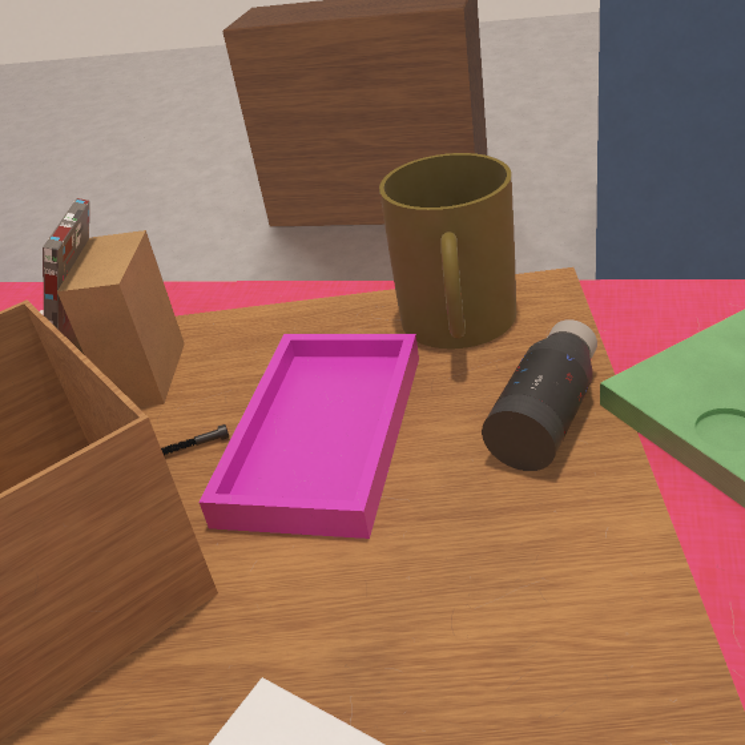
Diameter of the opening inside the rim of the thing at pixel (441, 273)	80 mm
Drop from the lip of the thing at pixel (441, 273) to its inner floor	102 mm
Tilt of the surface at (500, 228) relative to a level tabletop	90°
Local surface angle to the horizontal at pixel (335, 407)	0°
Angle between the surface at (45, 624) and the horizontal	90°
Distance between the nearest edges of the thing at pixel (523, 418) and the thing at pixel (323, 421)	54 mm
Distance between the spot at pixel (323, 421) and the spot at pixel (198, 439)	79 mm
